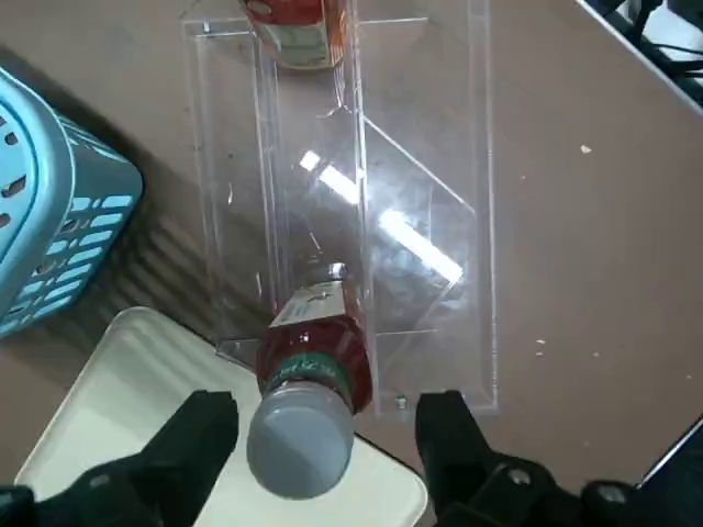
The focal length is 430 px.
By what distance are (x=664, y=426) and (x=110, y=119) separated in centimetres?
65.4

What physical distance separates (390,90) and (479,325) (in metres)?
0.251

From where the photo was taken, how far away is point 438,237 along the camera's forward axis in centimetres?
42.7

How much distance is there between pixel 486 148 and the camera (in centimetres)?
41.6

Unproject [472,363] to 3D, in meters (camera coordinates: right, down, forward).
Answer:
(0.123, 0.100, 0.444)

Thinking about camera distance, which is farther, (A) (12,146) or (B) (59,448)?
(B) (59,448)

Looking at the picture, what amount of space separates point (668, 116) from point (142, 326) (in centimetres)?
56.5

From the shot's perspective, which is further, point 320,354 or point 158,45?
point 158,45

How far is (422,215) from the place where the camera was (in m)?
0.424

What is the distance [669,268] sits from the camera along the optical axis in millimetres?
432

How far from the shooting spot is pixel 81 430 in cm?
44.4

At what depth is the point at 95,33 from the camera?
0.399 meters

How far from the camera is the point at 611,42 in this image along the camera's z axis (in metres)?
0.405

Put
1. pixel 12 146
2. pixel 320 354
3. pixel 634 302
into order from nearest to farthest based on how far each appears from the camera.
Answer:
pixel 320 354 → pixel 12 146 → pixel 634 302

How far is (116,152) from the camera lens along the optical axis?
1.355 ft

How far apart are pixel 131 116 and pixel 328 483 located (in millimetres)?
396

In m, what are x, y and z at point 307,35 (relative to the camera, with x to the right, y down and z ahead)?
(-0.030, -0.145, 0.264)

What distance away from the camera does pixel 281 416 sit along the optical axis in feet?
0.519

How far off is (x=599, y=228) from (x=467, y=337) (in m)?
0.172

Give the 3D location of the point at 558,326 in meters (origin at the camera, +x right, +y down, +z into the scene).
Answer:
(0.212, 0.061, 0.439)

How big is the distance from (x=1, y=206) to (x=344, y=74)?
29.4 cm

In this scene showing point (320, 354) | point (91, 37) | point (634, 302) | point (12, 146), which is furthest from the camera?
point (634, 302)
